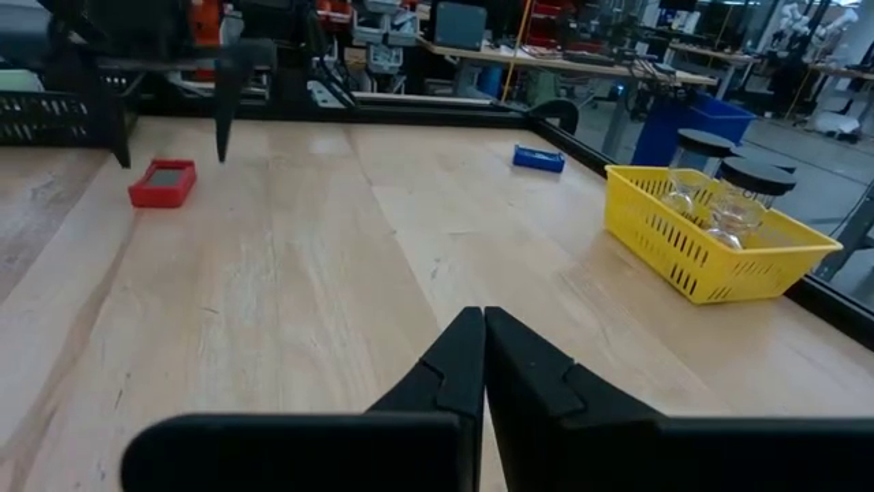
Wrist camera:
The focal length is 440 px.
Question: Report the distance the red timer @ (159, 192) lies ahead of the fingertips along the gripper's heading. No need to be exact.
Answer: 24cm

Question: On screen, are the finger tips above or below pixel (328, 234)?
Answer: Below

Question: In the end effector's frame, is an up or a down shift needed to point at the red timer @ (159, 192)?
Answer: Down

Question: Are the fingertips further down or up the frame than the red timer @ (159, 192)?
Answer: Down

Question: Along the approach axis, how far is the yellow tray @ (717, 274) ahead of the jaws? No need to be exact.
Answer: 19cm

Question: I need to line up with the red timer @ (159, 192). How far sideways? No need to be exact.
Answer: Left by 23cm

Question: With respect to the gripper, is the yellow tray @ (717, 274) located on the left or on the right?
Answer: Right

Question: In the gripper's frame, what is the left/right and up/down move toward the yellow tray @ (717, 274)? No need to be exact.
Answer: Right by 19cm / down by 7cm

